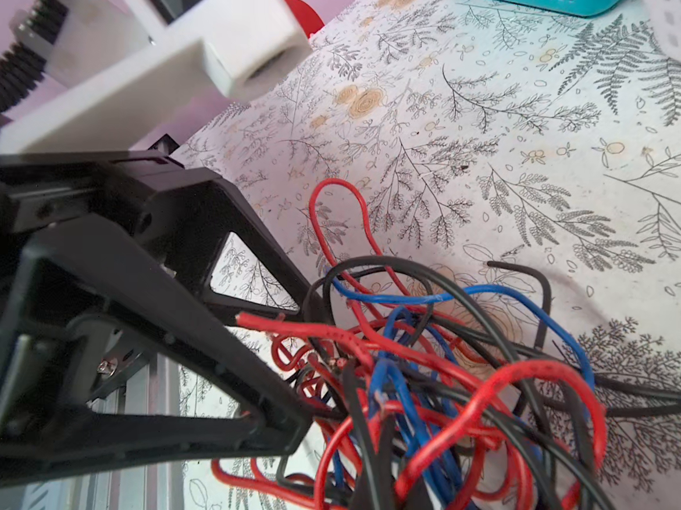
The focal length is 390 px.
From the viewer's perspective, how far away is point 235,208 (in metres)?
0.18

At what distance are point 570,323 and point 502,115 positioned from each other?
0.15 m

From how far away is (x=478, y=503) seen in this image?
14.6 centimetres

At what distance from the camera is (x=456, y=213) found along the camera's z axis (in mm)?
234

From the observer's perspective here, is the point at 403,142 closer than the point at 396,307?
No

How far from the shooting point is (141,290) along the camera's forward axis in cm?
10.5

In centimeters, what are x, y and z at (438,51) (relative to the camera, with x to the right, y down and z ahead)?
(9.1, -17.5, 35.1)

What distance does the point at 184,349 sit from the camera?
11.5cm

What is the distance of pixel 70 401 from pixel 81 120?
71 mm

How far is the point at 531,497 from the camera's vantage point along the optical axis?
0.10m

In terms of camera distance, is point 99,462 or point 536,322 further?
point 536,322

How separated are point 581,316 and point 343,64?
379 mm

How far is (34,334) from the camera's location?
101mm

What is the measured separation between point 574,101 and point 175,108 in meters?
0.23

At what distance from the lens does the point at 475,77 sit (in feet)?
0.98

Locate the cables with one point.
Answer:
(449, 380)

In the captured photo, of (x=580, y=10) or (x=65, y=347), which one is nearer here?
(x=65, y=347)

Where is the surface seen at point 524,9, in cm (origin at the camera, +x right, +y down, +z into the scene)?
(15.7, -19.5, 31.4)
